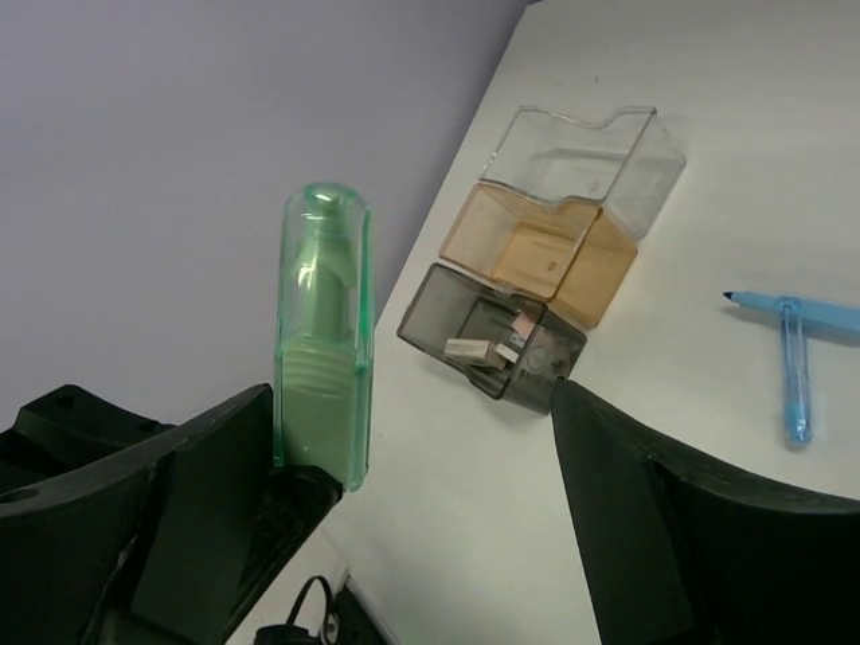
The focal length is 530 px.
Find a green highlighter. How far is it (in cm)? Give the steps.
Location: (324, 337)
Opposite edges: (319, 466), (331, 185)
Apparent span = √((331 - 319)² + (466 - 185)²) = 281 px
True span ≈ 7.5 cm
Distance = focal length · true span / apparent span = 530 · 7.5 / 281 = 14.1 cm
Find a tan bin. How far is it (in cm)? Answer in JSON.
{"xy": [538, 255], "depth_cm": 50.1}
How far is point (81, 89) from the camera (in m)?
0.473
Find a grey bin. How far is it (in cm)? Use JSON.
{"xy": [491, 344], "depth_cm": 46.2}
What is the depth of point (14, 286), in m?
0.480
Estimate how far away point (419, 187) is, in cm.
68.0
